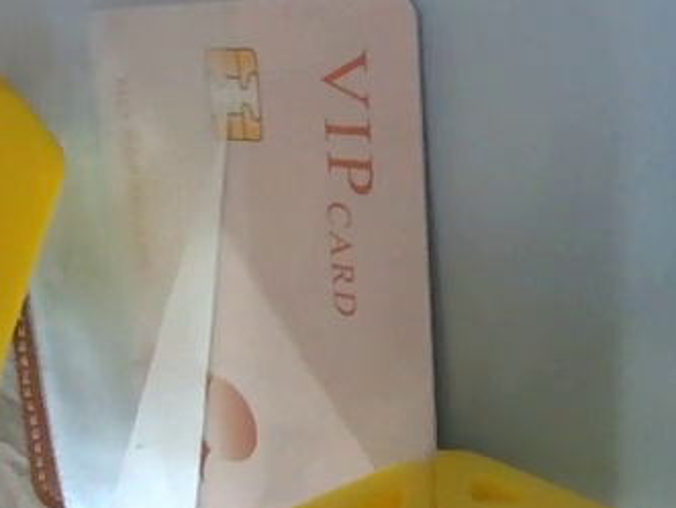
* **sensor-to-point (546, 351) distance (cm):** 8.4
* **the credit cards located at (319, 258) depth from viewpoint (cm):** 9.7
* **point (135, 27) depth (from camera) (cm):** 11.0
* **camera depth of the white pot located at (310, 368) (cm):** white pot not visible
